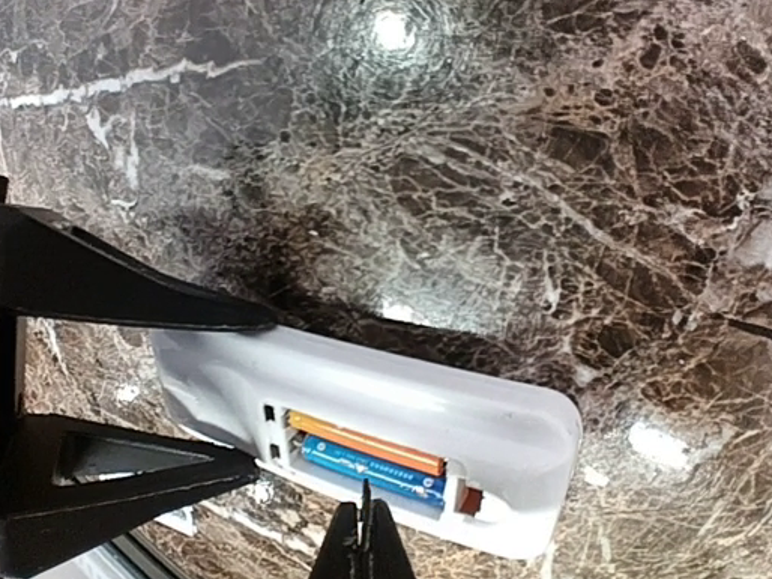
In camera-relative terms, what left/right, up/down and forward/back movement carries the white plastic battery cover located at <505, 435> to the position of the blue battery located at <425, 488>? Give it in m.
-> 0.015 m to the left; 0.017 m down; 0.013 m forward
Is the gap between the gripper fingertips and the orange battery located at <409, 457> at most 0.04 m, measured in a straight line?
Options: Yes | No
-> Yes
